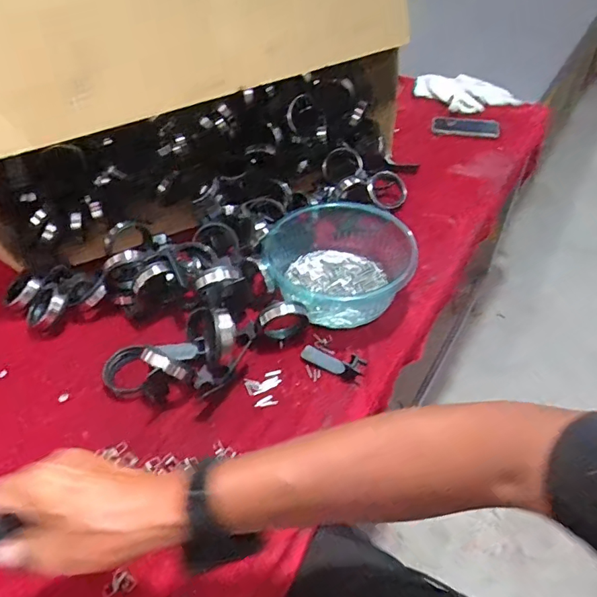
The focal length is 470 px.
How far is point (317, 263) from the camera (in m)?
0.676
